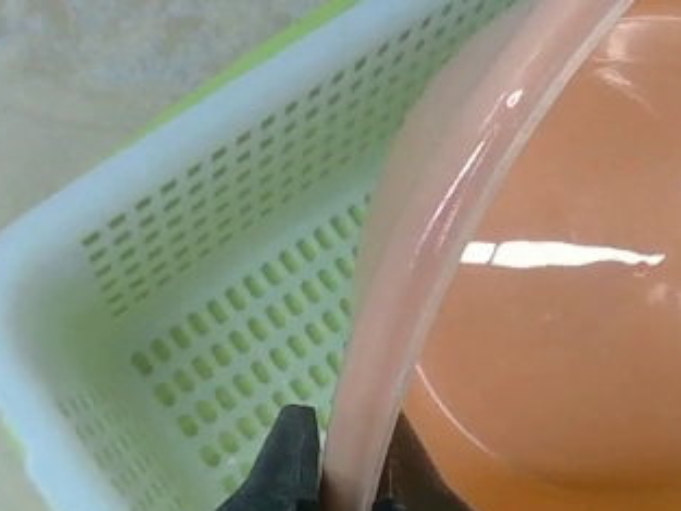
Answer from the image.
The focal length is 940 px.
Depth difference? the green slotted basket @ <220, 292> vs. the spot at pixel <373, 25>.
7.9 centimeters

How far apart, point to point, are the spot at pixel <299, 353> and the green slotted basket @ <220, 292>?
4.3 centimeters

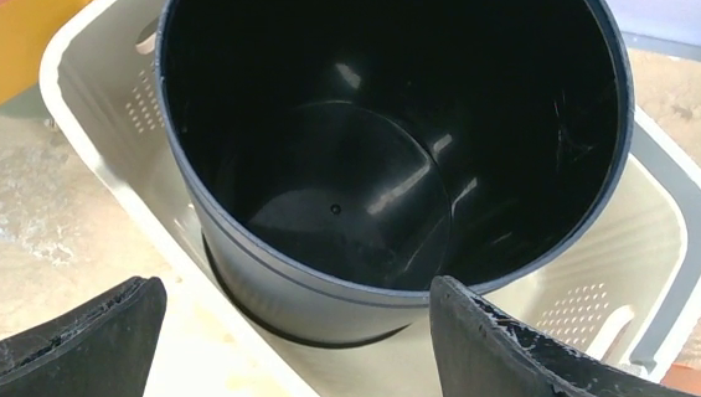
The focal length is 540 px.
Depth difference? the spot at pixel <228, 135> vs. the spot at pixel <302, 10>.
5.7 centimeters

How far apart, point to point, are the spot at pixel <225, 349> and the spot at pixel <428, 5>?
31.2 centimeters

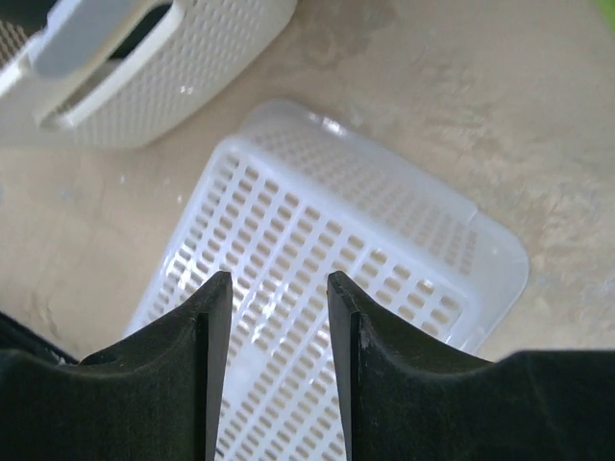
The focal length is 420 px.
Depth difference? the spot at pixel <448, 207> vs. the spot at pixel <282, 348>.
5.5 centimeters

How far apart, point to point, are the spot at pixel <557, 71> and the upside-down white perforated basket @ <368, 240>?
18.8 centimeters

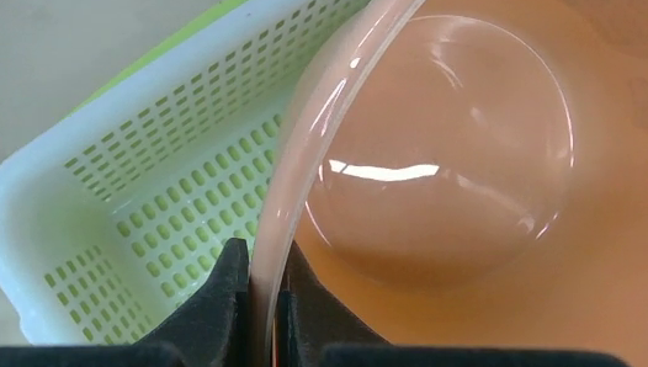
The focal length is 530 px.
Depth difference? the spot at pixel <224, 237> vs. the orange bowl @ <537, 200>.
11.0 centimeters

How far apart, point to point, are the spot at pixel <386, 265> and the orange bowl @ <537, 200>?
6.7 centimeters

